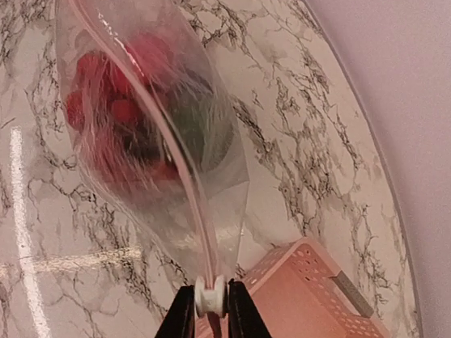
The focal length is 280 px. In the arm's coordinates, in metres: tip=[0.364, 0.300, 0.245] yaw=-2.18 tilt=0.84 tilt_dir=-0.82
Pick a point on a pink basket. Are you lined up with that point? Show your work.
Pink basket: at (310, 305)
Where the gripper would land, going straight down: (208, 296)
Gap right in the picture ~ 0.196 m
Gap up in the picture ~ -0.061 m
Picture right, in the arm's axes = (cos(yaw), sin(yaw)) = (cos(-2.18), sin(-2.18)) = (-0.572, -0.820)
Picture up, in the arm's axes = (-sin(yaw), cos(yaw)) = (0.820, -0.572)
Move = gap right * picture right + gap up * picture up = 0.196 * (-0.572, -0.820) + (-0.061) * (0.820, -0.572) = (-0.162, -0.126) m
New position = tip + move = (0.364, 0.300) + (-0.162, -0.126) = (0.202, 0.174) m
Distance to move = sqrt((-0.162)**2 + (-0.126)**2) = 0.205 m
Lined up (within 0.02 m)? 0.205 >= 0.02, so no
